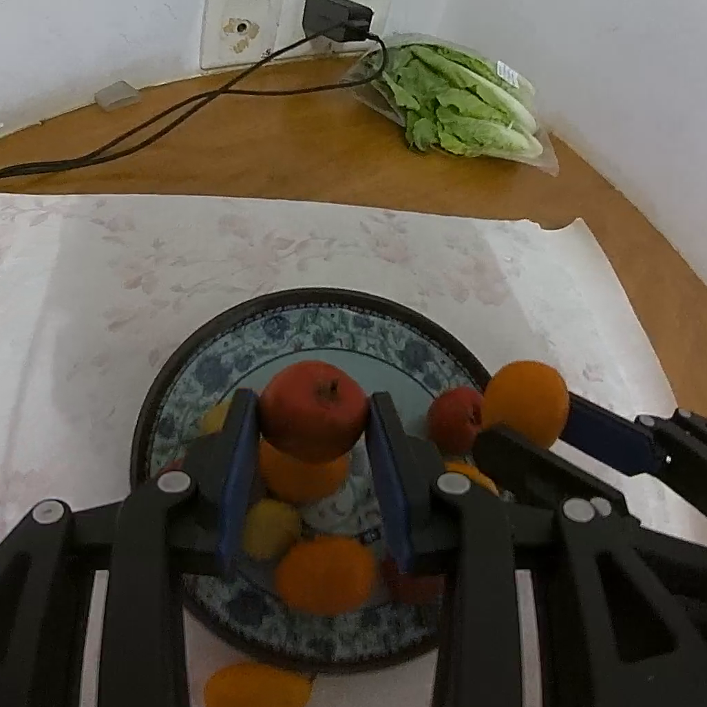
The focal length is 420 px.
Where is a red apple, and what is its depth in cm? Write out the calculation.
Position in the image: (312, 406)
Endpoints: (271, 380), (354, 443)
Span in the image = √((354 - 271)² + (443 - 380)²) = 104 px
True span ≈ 2.8 cm
Depth = focal length × true span / span in the image = 420 × 2.8 / 104 = 11.3 cm
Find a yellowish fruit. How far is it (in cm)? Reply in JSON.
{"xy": [274, 527], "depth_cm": 13.3}
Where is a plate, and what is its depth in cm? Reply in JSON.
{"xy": [392, 350], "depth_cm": 21.1}
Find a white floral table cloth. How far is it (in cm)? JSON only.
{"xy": [2, 334], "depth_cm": 17.5}
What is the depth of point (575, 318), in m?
0.264
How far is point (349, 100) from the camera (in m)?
0.397
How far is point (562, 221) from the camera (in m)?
0.358
